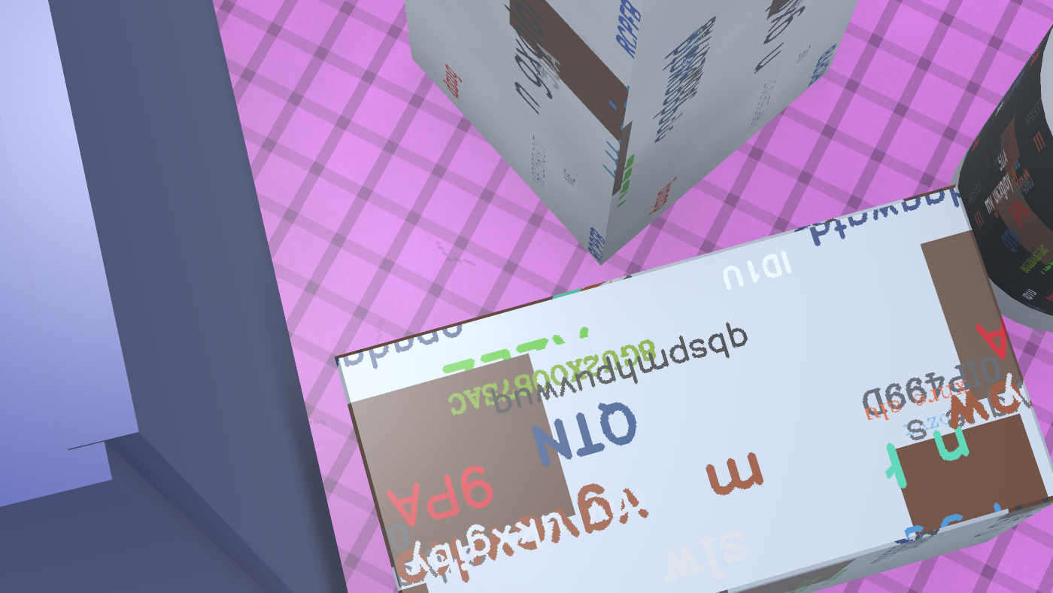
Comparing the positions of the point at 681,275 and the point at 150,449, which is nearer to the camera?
the point at 150,449

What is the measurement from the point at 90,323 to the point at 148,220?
52 mm

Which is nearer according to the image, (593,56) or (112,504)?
(112,504)

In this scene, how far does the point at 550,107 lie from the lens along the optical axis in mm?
447

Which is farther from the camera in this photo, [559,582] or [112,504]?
[559,582]

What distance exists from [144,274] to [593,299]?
8.50 inches

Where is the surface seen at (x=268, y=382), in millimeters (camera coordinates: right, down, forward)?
(-46, 15, 391)

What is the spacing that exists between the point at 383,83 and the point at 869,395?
0.154 meters

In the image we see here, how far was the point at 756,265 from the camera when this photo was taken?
44.0 cm

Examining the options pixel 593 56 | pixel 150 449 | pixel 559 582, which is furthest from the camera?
pixel 559 582

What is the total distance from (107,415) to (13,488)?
0.010m

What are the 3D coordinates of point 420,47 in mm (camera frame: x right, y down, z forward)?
(-25, -58, 509)

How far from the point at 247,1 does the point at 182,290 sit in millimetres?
272

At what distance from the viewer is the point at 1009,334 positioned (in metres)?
0.511

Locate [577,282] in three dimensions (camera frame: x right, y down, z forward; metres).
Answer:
(0.012, -0.003, 0.514)

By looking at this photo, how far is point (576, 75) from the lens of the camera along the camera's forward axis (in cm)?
41.2

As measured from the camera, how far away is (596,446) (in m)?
0.431

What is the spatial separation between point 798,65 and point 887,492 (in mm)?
109

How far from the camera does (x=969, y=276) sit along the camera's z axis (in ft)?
1.443

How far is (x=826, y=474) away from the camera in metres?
0.430

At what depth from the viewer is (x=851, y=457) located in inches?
16.97

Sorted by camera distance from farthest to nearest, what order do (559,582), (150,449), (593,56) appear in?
1. (559,582)
2. (593,56)
3. (150,449)

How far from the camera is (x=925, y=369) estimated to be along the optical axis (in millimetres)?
435
